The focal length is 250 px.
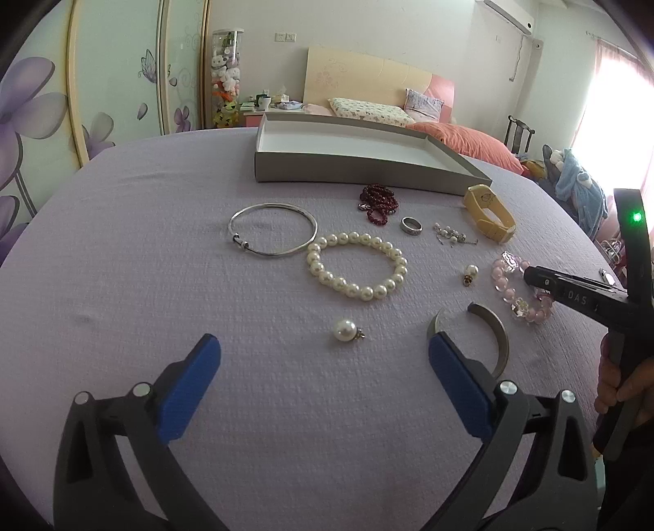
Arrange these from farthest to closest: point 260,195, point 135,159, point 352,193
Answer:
point 135,159 → point 352,193 → point 260,195

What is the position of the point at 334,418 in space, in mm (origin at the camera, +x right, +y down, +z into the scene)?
(4, 76, 109)

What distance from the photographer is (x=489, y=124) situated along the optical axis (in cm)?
221.1

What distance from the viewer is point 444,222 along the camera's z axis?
24.9 centimetres

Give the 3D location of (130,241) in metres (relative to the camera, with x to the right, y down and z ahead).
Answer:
(-0.171, -0.022, 0.170)

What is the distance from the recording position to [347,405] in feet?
0.38

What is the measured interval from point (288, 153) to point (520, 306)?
0.27 meters

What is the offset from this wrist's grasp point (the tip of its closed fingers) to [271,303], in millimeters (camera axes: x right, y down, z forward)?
(-34, -12, 21)

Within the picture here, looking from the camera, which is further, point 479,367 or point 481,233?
point 481,233

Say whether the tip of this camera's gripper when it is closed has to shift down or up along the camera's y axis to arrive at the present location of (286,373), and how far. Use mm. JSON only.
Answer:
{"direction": "down", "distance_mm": 21}

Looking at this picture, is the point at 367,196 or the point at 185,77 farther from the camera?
the point at 185,77

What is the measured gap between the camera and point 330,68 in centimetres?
164.1

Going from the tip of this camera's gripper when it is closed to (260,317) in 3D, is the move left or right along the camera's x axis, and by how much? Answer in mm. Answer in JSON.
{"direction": "left", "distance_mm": 39}

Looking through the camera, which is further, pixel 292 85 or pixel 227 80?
pixel 292 85

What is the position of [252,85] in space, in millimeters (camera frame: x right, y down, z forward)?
(-630, -1558, 1680)

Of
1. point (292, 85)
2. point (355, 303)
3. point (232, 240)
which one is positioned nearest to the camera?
point (355, 303)

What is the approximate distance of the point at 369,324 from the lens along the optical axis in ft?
0.49

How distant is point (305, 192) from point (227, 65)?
1996 millimetres

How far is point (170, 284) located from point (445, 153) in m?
0.47

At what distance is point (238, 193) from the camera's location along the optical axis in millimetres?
234

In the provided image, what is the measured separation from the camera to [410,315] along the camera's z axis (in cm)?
16.0

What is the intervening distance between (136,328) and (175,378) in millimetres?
84

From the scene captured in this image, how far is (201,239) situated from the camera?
18.2 cm

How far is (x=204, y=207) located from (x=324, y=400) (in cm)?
19.4

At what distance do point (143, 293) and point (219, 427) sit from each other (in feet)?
0.34

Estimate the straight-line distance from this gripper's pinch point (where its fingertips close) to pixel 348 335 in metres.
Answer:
0.01

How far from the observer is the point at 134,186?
232 millimetres
